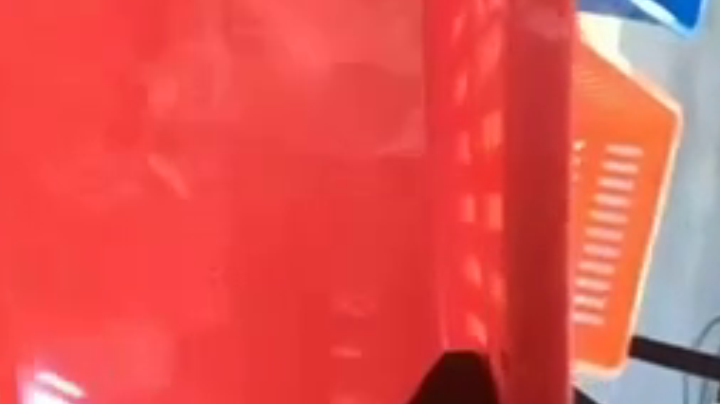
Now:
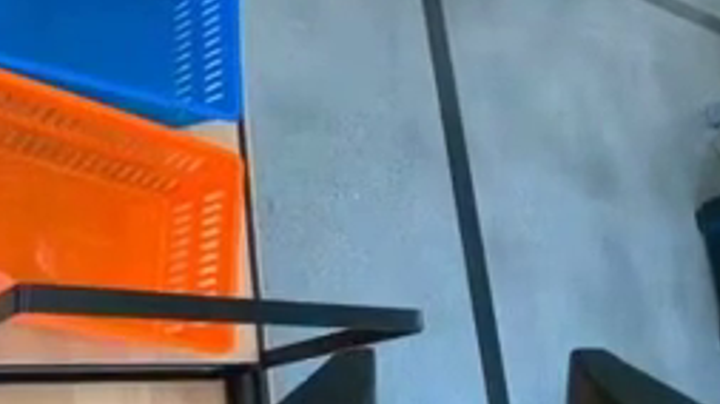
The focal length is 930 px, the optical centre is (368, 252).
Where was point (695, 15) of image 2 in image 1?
out of view
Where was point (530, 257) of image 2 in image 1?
hidden
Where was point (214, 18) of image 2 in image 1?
out of view
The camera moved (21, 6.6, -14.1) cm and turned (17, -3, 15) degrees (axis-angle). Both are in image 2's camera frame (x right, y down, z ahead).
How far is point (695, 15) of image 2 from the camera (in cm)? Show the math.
Same point in image 1: out of view, so can't triangulate
Estimated depth ≈ 320.1 cm
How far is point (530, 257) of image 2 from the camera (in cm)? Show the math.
Same point in image 1: hidden, so can't triangulate
Estimated depth ≈ 225.6 cm
